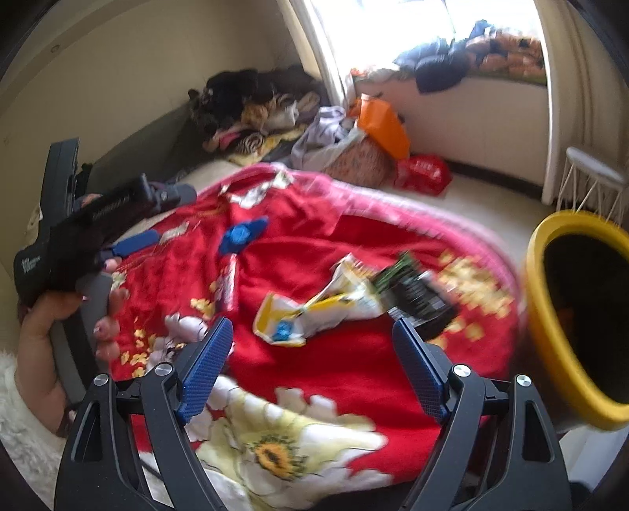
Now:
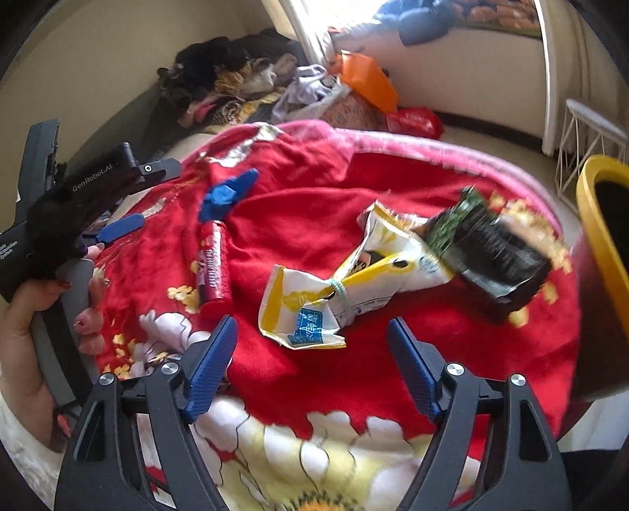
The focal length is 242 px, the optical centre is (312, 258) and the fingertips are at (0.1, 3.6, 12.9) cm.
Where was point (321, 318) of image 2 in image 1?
[291, 327]
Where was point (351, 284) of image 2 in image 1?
[313, 309]
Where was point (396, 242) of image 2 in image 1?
[349, 286]
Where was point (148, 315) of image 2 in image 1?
[173, 316]
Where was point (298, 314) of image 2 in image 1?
[278, 324]
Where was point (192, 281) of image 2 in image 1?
[210, 296]
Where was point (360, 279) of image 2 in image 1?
[319, 307]
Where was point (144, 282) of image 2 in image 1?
[170, 292]
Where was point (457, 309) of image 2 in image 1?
[384, 334]
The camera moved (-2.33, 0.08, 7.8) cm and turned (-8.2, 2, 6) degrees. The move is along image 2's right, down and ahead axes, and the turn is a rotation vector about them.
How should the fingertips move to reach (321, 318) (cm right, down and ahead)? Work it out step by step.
Same point in image 1: (291, 327)
Lens distortion: too large to triangulate
Depth by eye ≈ 11.5 cm
Right of the camera = (x − centre x) × depth / focal length = (321 − 312) × 11.5 / 242 = 0.4 cm
Down from the camera = (y − centre y) × depth / focal length = (318 − 258) × 11.5 / 242 = 2.9 cm
From the fingertips = (right, down, depth) − fingertips = (0.4, 2.9, 11.5) − (0.1, 3.6, 12.9) = (0.3, -0.7, -1.4) cm
Would the fingertips close on that exact spot? maybe
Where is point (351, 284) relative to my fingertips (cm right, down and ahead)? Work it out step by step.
Same point in image 1: (313, 309)
Lens distortion: small
Without the rotation = (313, 309) rotated by (8.2, -2, -6) degrees = (308, 274)
Parallax in x = 308 − 351 = -43 px
Pixels from centre = 308 − 312 = -4 px
Depth = (focal length × move right − pixels from centre × move ahead) / parallax = (242 × (-2.33) − (-4) × 7.8) / (-43) = (-563.86 − (-31.2)) / (-43) = -532.66 / (-43) = 12.4 cm
Right of the camera = (x − centre x) × depth / focal length = (351 − 312) × 12.4 / 242 = 2.0 cm
Down from the camera = (y − centre y) × depth / focal length = (284 − 258) × 12.4 / 242 = 1.3 cm
From the fingertips = (right, down, depth) − fingertips = (2.0, 1.3, 12.4) − (0.1, 3.6, 12.9) = (1.9, -2.3, -0.5) cm
Would the fingertips close on that exact spot? no
